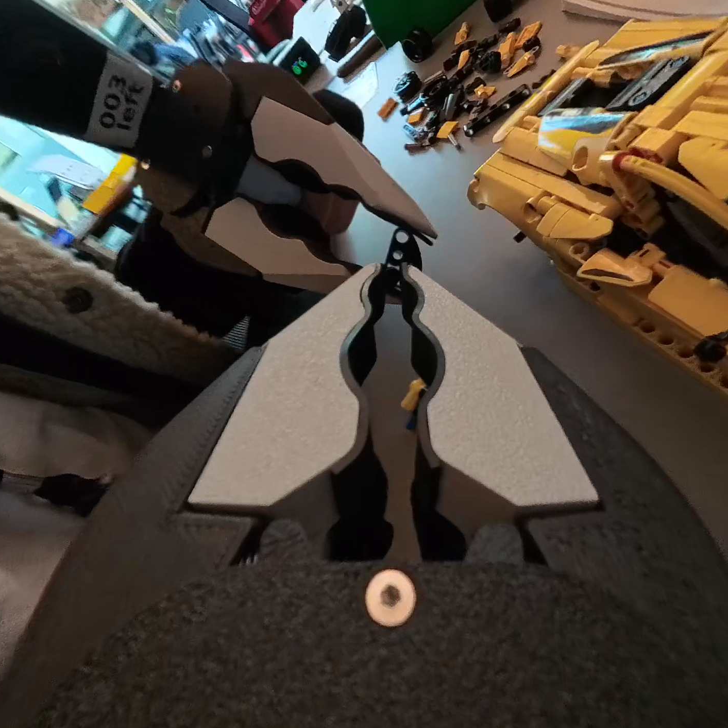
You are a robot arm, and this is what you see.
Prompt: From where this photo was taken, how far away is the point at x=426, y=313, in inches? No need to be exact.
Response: 4 in

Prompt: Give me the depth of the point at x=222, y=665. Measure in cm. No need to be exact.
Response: 5 cm

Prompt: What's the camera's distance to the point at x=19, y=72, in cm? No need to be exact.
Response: 15 cm

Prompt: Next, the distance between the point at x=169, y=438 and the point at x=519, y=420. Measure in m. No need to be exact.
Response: 0.06 m

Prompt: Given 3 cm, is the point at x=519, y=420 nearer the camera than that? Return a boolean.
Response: false

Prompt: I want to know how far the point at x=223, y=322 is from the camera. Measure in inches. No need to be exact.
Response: 15 in

